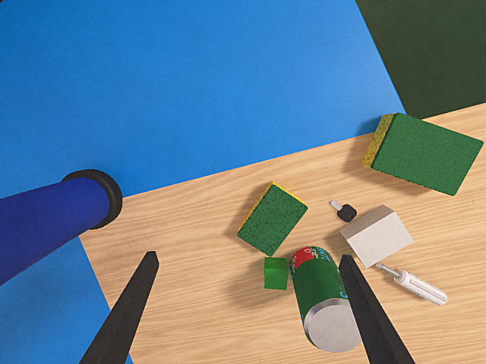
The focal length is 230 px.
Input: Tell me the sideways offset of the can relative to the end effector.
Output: 7.8 centimetres right
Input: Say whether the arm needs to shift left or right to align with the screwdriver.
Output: right
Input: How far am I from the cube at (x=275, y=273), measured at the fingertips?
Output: 23.5 centimetres
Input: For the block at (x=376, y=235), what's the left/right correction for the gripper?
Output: 17.1 centimetres right
